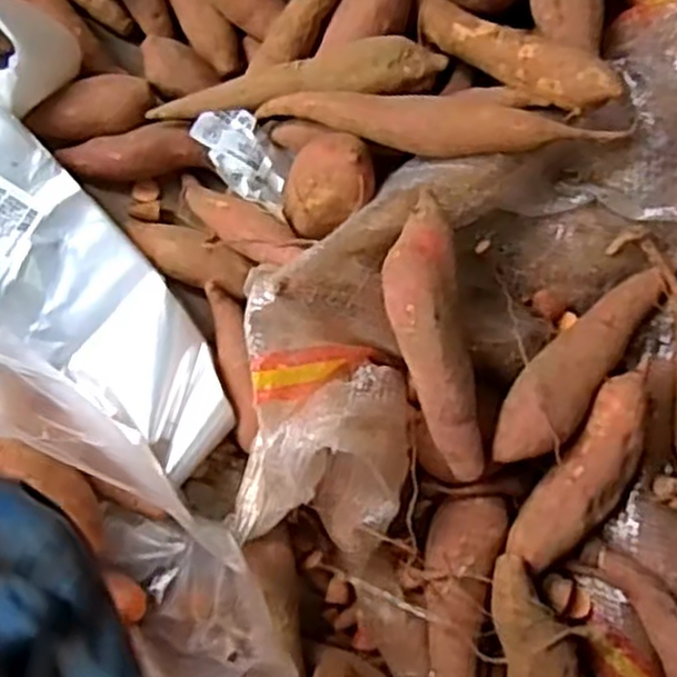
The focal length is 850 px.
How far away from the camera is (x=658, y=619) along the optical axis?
42.2 cm

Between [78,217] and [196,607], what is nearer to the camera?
[196,607]

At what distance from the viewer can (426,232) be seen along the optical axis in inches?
15.95

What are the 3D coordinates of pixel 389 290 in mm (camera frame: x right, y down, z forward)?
(23, -25, 404)

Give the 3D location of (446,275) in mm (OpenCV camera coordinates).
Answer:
(49, -32, 403)

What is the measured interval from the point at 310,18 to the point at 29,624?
36.3 cm

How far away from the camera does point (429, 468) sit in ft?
1.462

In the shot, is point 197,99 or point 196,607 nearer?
point 196,607

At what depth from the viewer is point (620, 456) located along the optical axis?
1.388 feet

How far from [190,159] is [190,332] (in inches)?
4.17

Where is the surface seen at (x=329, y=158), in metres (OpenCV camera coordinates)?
(-0.005, -0.095, 0.430)

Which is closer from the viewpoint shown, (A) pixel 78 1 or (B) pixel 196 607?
(B) pixel 196 607

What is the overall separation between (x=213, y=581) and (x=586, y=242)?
0.829 feet

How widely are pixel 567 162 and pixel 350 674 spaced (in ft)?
0.911

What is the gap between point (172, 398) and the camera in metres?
0.461

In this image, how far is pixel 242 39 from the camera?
1.683ft

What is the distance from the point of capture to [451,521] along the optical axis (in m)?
0.436

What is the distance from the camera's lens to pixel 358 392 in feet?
1.320

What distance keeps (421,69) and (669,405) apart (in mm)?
211

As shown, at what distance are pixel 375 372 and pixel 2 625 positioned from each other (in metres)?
0.225

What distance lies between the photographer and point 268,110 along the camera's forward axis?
458 mm
